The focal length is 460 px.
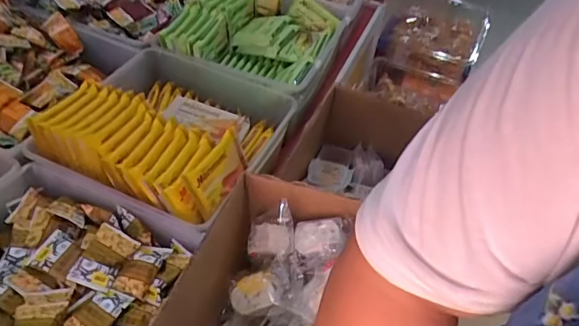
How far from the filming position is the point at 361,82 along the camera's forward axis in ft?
4.481

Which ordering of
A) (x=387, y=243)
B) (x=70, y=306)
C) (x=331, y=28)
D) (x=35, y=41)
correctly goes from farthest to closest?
1. (x=331, y=28)
2. (x=35, y=41)
3. (x=70, y=306)
4. (x=387, y=243)

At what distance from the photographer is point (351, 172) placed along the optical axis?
35.86 inches

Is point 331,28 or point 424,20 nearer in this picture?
point 331,28

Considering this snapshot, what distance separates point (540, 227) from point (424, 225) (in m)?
0.062

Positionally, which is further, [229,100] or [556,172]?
[229,100]

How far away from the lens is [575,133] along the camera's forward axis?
0.566ft

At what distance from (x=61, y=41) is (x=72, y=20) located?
4.9cm

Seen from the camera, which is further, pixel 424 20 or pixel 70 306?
pixel 424 20

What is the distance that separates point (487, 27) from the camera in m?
1.700

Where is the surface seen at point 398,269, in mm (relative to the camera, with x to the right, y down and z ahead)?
(63, 62, 264)

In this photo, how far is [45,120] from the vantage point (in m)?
0.617

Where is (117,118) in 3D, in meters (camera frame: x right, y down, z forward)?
(-0.240, -0.063, 0.640)

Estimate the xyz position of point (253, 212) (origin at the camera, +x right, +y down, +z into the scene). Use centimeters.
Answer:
(-4.6, 6.4, 58.6)

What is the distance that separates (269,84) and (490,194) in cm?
58.7

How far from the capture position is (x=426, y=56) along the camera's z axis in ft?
5.080

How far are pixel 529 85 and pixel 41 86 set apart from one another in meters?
0.780

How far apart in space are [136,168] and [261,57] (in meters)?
0.403

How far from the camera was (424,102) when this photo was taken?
1404 mm

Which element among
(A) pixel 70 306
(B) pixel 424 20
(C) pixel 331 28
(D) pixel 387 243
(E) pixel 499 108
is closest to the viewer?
(E) pixel 499 108

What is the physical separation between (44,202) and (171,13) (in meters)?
0.447

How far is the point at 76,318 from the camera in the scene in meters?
0.496

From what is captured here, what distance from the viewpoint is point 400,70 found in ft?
4.408
